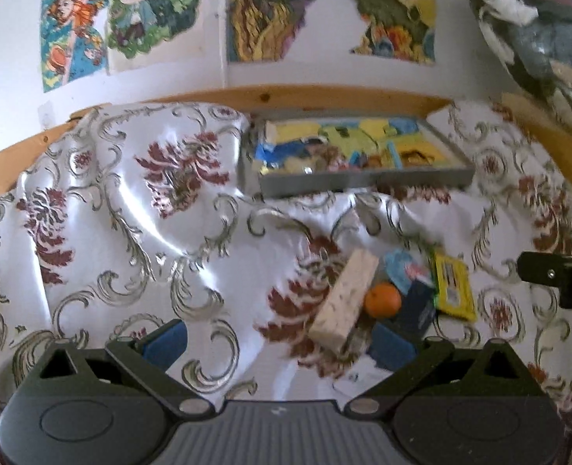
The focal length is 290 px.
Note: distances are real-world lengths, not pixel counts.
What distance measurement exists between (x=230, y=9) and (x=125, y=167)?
47.5cm

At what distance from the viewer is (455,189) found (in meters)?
0.417

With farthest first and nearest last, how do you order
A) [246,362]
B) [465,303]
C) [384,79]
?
[384,79], [465,303], [246,362]

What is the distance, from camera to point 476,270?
32.4 cm

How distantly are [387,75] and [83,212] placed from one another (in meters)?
0.713

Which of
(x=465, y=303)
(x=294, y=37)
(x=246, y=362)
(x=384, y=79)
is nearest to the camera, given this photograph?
(x=246, y=362)

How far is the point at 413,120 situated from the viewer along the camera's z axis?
1.917 ft

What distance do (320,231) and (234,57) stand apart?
0.509 meters

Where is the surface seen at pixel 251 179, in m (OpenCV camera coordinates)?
(-0.055, -0.085, 0.457)

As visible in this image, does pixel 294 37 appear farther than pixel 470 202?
Yes

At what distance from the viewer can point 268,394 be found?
0.662 feet

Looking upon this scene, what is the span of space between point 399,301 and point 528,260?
0.145 m

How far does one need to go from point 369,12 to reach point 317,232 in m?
0.606

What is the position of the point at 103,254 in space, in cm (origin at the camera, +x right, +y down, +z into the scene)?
(-21.8, 2.4, 29.7)

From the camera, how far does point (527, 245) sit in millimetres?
313

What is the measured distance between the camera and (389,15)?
543 millimetres

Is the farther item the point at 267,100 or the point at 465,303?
the point at 267,100

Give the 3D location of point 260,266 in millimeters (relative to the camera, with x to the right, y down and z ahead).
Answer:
(-29, 38, 329)

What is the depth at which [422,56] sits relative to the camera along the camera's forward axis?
59.9 cm

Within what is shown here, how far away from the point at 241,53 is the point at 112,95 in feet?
1.133

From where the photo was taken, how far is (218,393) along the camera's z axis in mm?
205

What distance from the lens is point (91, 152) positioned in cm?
36.8

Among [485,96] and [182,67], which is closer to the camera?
[182,67]
